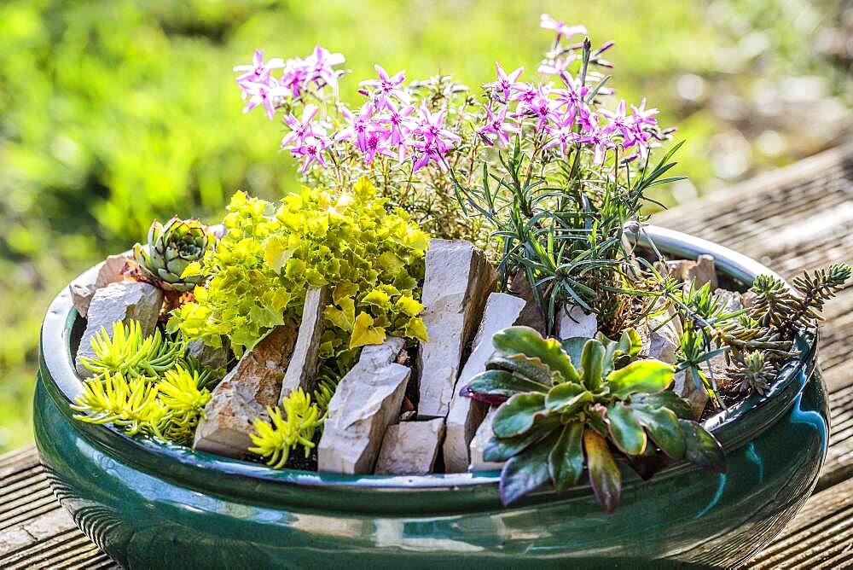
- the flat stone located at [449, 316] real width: 2.8 centimeters
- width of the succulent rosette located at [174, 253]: 4.2 centimeters
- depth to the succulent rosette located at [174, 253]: 84.1 centimeters
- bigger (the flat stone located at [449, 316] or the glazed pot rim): the glazed pot rim
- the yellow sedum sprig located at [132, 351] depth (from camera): 78.4 centimeters
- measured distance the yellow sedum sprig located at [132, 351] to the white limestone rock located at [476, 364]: 17.6 centimeters
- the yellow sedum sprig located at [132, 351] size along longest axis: 5.1 centimeters
